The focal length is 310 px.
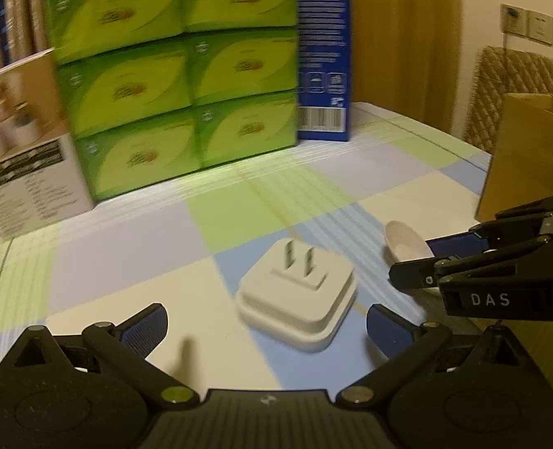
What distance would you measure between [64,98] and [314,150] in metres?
0.31

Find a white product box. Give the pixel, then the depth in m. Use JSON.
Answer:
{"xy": [22, 146], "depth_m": 0.224}

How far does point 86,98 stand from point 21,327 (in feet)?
0.72

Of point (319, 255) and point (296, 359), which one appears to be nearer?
point (296, 359)

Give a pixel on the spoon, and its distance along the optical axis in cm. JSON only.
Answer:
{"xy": [404, 238], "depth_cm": 22.5}

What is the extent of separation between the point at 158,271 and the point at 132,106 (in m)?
0.17

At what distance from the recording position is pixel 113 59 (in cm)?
23.6

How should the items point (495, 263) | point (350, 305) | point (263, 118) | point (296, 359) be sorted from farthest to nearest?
point (263, 118)
point (350, 305)
point (296, 359)
point (495, 263)

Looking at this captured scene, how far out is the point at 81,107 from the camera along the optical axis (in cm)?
24.5

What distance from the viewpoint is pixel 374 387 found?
6.3cm

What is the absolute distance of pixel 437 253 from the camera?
8.08 inches

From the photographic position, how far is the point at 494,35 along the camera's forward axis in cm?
59.9

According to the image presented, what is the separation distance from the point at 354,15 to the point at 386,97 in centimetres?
21.7

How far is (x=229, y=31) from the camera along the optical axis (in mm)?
278

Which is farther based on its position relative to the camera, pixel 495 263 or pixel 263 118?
pixel 263 118

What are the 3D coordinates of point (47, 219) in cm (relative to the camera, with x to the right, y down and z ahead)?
(-25.5, -0.7, 27.4)

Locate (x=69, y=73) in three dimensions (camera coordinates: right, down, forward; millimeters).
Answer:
(-196, -146, 220)

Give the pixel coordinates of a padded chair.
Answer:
(521, 85)

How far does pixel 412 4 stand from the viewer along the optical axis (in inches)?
21.34

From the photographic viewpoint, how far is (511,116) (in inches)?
7.54

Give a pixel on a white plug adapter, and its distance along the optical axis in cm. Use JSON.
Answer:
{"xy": [298, 299], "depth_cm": 16.5}
